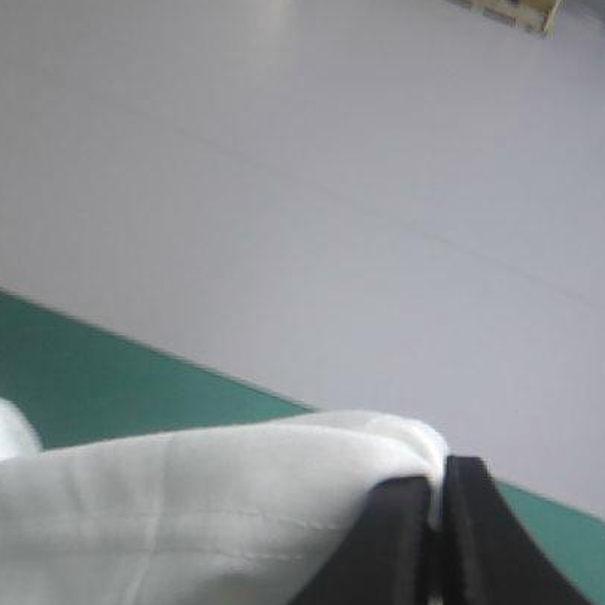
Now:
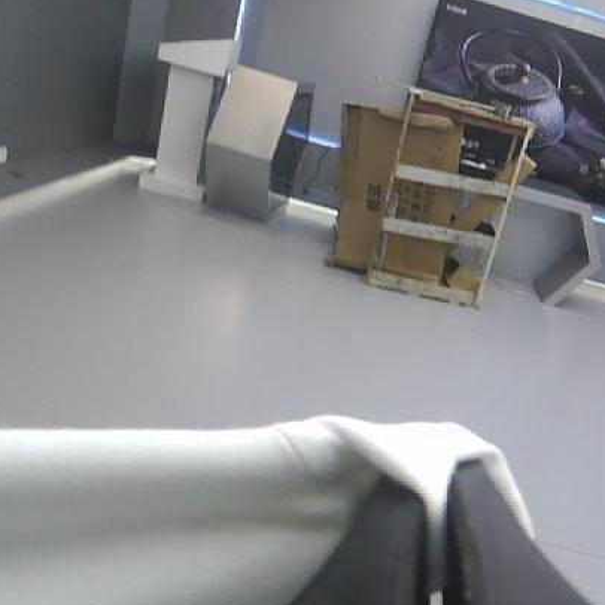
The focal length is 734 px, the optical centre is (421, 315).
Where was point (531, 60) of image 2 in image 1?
out of view
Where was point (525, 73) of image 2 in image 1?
out of view
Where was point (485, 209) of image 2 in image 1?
out of view
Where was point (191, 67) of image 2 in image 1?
out of view
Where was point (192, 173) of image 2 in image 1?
out of view
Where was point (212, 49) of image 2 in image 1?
out of view
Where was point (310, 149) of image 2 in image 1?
out of view
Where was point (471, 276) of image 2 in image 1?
out of view
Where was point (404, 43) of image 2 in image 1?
out of view
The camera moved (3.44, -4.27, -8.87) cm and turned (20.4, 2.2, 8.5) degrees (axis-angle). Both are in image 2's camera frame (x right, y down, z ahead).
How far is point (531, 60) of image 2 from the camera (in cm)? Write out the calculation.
In image 1: out of view, so can't triangulate
Depth by eye ≈ 434.3 cm
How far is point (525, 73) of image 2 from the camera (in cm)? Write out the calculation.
In image 1: out of view, so can't triangulate
Depth by eye ≈ 435.8 cm
